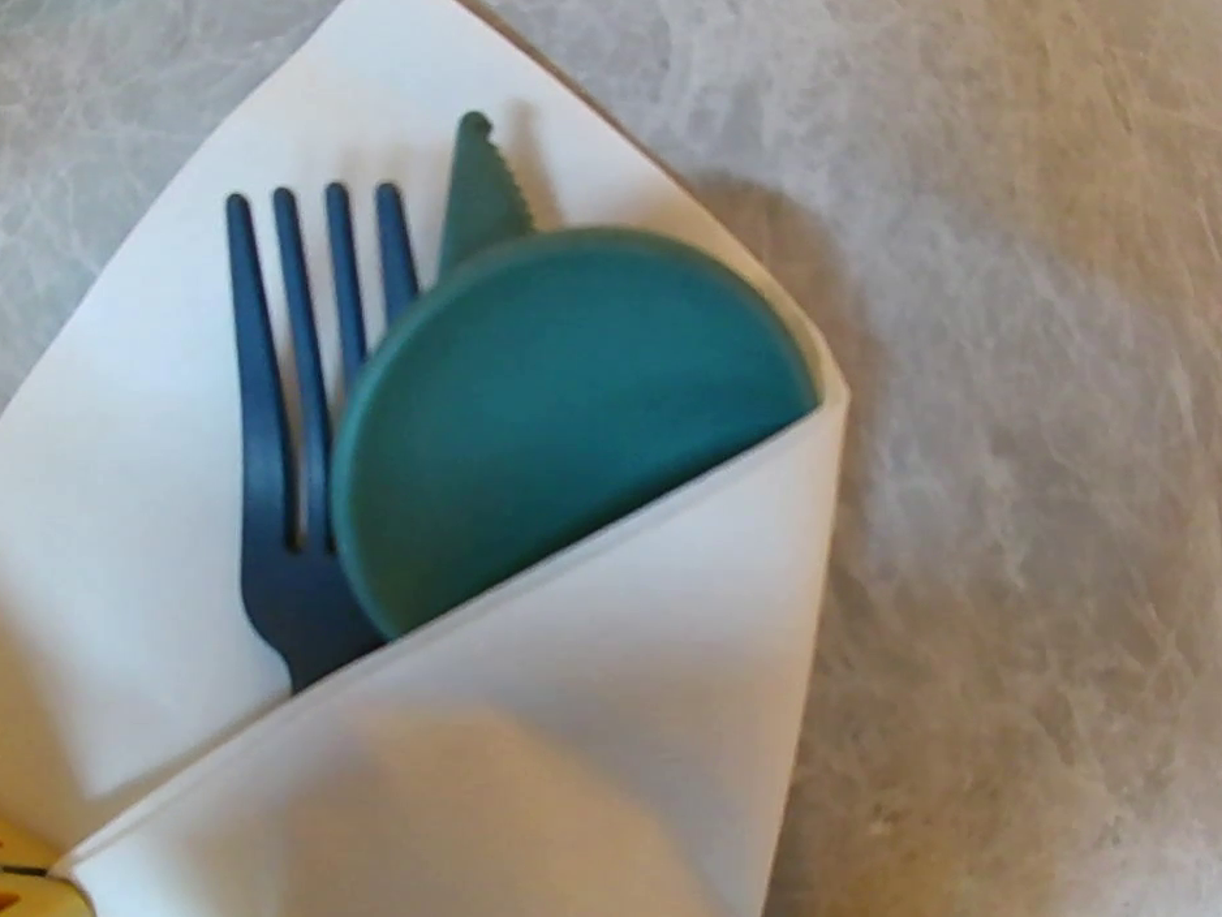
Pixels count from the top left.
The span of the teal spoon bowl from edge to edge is 2.5 centimeters.
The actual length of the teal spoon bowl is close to 3.9 centimeters.
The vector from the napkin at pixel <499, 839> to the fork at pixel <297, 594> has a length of 3.4 centimeters.
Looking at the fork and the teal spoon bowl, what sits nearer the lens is the teal spoon bowl.
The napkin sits 7.8 centimeters from the camera.
